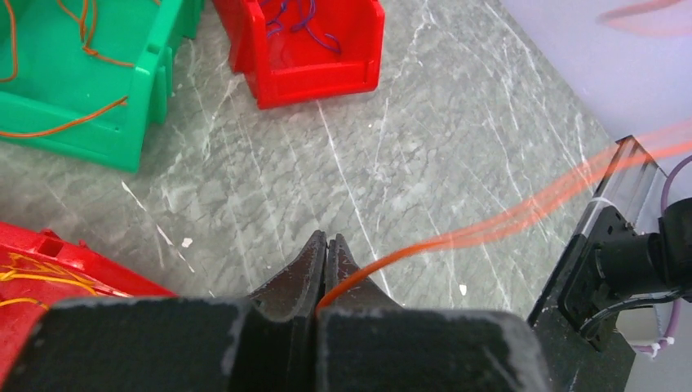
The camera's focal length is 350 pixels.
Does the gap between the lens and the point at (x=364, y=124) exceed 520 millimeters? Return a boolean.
False
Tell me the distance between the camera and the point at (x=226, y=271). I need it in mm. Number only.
252
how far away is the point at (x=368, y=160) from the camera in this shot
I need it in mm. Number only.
339
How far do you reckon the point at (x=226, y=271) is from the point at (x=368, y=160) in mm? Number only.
164
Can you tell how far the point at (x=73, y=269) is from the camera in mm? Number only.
153
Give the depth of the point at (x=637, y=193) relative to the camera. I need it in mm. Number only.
524
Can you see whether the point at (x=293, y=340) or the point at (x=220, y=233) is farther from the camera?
point at (x=220, y=233)
